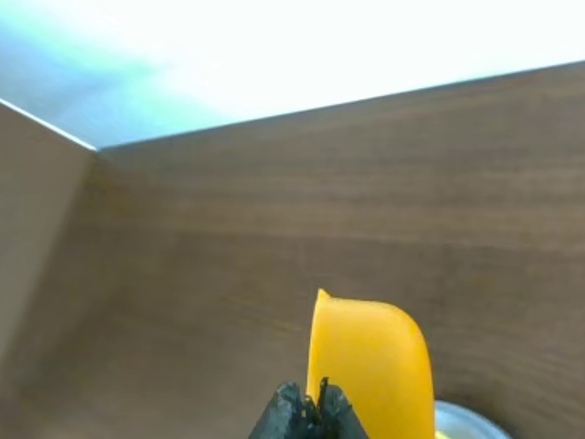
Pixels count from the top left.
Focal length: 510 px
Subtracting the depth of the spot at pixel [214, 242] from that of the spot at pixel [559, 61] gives -20.9 cm.
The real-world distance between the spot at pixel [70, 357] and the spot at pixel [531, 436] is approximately 60.5 cm.
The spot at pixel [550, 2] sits 31.6 cm from the camera.
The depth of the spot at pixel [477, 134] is 38.9 cm.
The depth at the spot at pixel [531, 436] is 27.9 cm.
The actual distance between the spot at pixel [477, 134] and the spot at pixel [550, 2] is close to 10.5 cm.
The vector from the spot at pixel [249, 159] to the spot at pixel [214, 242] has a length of 10.6 cm.
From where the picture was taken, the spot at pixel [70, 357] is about 69.2 cm away.
